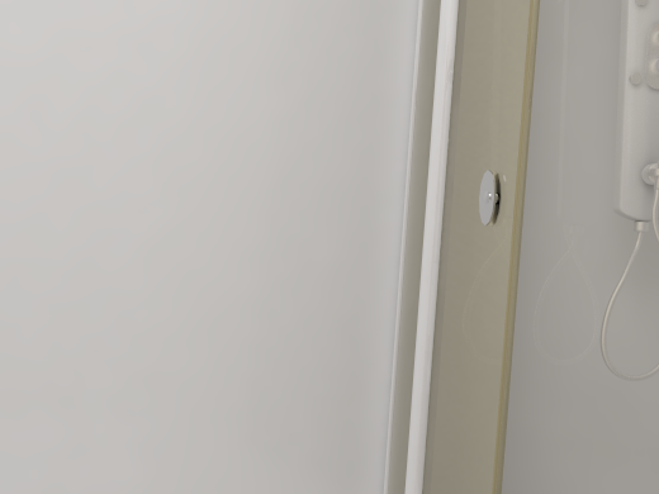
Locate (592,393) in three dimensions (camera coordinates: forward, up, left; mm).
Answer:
(2839, -370, -663)

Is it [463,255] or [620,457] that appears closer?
[463,255]

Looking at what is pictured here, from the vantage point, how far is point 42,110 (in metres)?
2.58

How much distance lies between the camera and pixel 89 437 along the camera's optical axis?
2.59m

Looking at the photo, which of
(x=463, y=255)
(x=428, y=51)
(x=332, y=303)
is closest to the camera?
(x=463, y=255)

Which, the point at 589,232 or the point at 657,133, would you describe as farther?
the point at 589,232

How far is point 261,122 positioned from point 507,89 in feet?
2.22

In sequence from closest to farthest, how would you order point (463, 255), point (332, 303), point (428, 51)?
point (463, 255)
point (428, 51)
point (332, 303)

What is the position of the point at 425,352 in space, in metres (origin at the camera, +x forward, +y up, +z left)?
(2.38, -0.23, -0.20)

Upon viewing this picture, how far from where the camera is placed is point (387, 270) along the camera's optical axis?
275cm

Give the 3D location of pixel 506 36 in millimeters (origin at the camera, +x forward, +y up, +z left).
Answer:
(2257, 411, -345)

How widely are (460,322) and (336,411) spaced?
0.55 m

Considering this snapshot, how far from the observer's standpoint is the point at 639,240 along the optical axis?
267cm

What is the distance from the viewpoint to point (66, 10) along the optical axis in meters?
2.59

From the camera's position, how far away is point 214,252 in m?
2.66

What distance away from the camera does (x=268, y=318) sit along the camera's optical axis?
2685mm

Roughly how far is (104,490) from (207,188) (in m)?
0.75

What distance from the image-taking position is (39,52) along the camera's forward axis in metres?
2.58

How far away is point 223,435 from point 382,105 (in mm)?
880

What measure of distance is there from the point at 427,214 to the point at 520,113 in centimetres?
31

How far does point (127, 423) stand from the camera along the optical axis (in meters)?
2.61

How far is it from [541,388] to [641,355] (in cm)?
28
